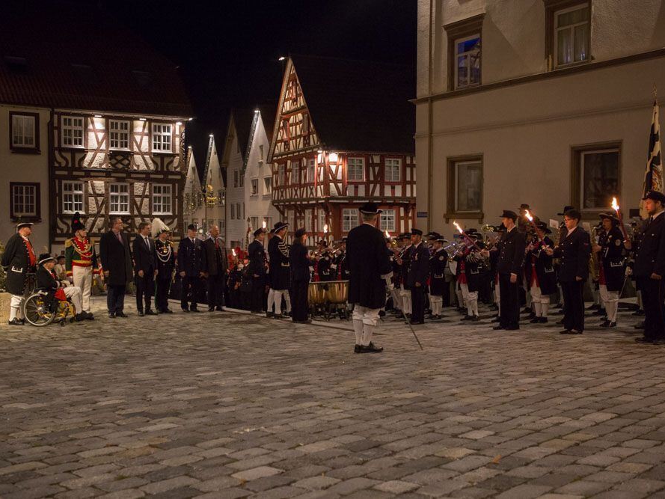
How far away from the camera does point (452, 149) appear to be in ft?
78.3

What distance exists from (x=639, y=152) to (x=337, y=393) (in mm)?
12709

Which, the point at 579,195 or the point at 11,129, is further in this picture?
the point at 11,129

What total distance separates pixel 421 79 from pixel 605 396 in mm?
18222

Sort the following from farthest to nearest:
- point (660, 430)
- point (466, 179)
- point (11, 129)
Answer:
point (11, 129) > point (466, 179) > point (660, 430)

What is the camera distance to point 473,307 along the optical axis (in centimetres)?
1642

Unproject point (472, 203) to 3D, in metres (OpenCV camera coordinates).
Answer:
(4.08, -1.33, 23.71)

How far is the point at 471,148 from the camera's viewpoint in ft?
76.0

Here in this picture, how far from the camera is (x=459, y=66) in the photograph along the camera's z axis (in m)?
23.8

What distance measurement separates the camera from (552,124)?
20535 millimetres

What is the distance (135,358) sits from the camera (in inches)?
455

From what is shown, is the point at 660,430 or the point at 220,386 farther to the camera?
the point at 220,386

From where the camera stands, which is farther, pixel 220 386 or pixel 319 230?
pixel 319 230

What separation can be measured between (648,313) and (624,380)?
3531mm

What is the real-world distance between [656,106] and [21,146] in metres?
33.6

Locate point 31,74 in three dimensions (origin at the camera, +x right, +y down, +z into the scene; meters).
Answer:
(-15.44, -8.99, 42.22)

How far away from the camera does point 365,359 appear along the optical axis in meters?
10.9

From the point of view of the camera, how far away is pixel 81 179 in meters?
42.7

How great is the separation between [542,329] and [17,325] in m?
10.4

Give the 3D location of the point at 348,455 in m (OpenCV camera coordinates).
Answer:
(0.11, 1.49, 5.88)

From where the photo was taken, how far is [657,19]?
701 inches

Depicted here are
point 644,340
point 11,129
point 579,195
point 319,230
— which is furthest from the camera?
point 319,230

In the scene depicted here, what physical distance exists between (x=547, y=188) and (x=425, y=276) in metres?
6.46
